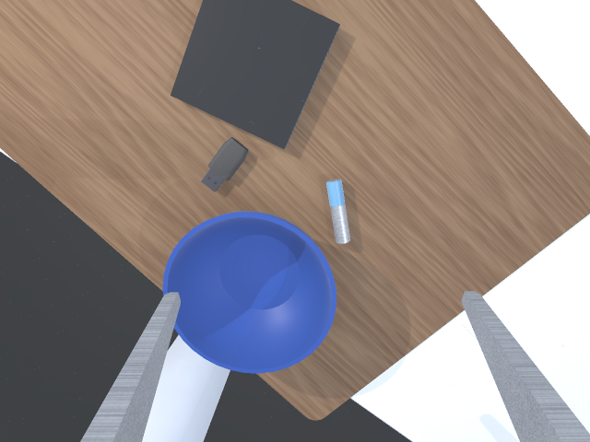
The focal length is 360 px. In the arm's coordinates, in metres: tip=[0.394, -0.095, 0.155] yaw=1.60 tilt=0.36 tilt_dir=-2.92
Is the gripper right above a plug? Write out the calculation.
Plug: at (225, 163)
Where the gripper would land: (321, 217)
Error right in the picture ≈ -0.066 m
Error up in the picture ≈ 0.040 m
Picture right, in the arm's axes = (cos(yaw), sin(yaw)) = (cos(1.60), sin(1.60)) = (-0.029, 1.000)
Picture up, in the arm's axes = (-sin(yaw), cos(yaw)) = (-1.000, -0.029)
Move = error right * picture right + error up * picture up = -0.066 * (-0.029, 1.000) + 0.040 * (-1.000, -0.029) = (-0.038, -0.067) m
Target = tip + move = (0.394, -0.095) + (-0.038, -0.067) = (0.356, -0.162) m
Distance to move = sqrt((-0.038)^2 + (-0.067)^2) = 0.077 m
Lined up (within 0.02 m)? 0.077 >= 0.02, so no
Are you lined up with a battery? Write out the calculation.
Battery: at (338, 211)
Where the gripper would land: (321, 217)
Error right in the picture ≈ 0.011 m
Error up in the picture ≈ 0.008 m
Picture right, in the arm's axes = (cos(yaw), sin(yaw)) = (cos(1.60), sin(1.60)) = (-0.029, 1.000)
Picture up, in the arm's axes = (-sin(yaw), cos(yaw)) = (-1.000, -0.029)
Move = error right * picture right + error up * picture up = 0.011 * (-0.029, 1.000) + 0.008 * (-1.000, -0.029) = (-0.008, 0.011) m
Target = tip + move = (0.394, -0.095) + (-0.008, 0.011) = (0.386, -0.084) m
Distance to move = sqrt((-0.008)^2 + 0.011^2) = 0.014 m
Lined up (within 0.02 m)? 0.014 < 0.02, so yes
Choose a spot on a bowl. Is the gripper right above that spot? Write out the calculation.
Bowl: at (251, 292)
Where the gripper would land: (321, 217)
Error right in the picture ≈ -0.053 m
Error up in the picture ≈ -0.057 m
Picture right, in the arm's axes = (cos(yaw), sin(yaw)) = (cos(1.60), sin(1.60)) = (-0.029, 1.000)
Picture up, in the arm's axes = (-sin(yaw), cos(yaw)) = (-1.000, -0.029)
Move = error right * picture right + error up * picture up = -0.053 * (-0.029, 1.000) + (-0.057) * (-1.000, -0.029) = (0.059, -0.051) m
Target = tip + move = (0.394, -0.095) + (0.059, -0.051) = (0.453, -0.146) m
Distance to move = sqrt(0.059^2 + (-0.051)^2) = 0.078 m
Lined up (within 0.02 m)? 0.078 >= 0.02, so no
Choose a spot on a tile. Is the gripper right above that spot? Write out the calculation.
Tile: at (254, 63)
Where the gripper would land: (321, 217)
Error right in the picture ≈ -0.043 m
Error up in the picture ≈ 0.101 m
Picture right, in the arm's axes = (cos(yaw), sin(yaw)) = (cos(1.60), sin(1.60)) = (-0.029, 1.000)
Picture up, in the arm's axes = (-sin(yaw), cos(yaw)) = (-1.000, -0.029)
Move = error right * picture right + error up * picture up = -0.043 * (-0.029, 1.000) + 0.101 * (-1.000, -0.029) = (-0.100, -0.046) m
Target = tip + move = (0.394, -0.095) + (-0.100, -0.046) = (0.294, -0.141) m
Distance to move = sqrt((-0.100)^2 + (-0.046)^2) = 0.110 m
Lined up (within 0.02 m)? 0.110 >= 0.02, so no
